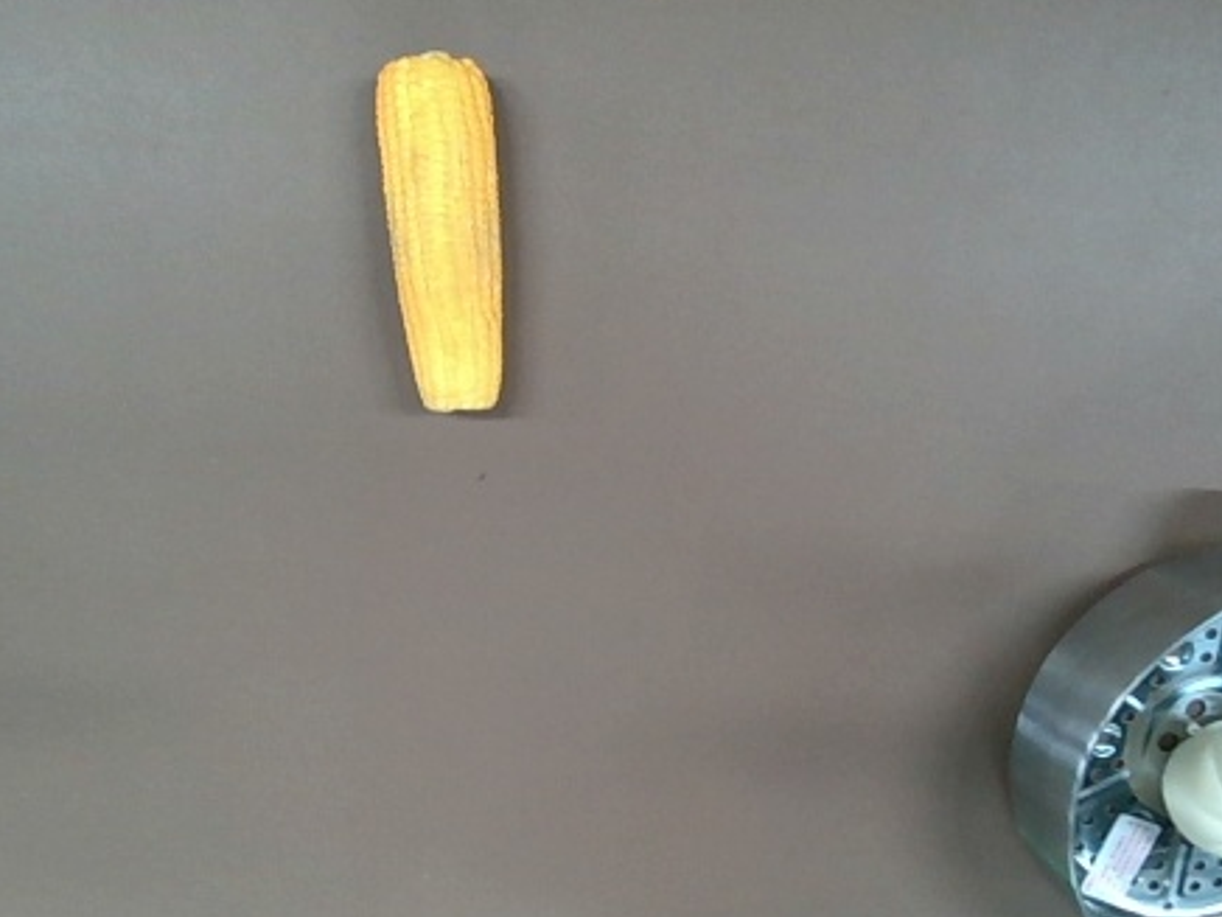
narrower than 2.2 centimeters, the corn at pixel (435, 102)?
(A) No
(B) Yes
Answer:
A
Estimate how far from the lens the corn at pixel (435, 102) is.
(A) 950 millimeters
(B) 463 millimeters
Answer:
B
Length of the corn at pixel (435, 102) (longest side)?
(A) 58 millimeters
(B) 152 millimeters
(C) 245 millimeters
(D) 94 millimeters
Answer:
B
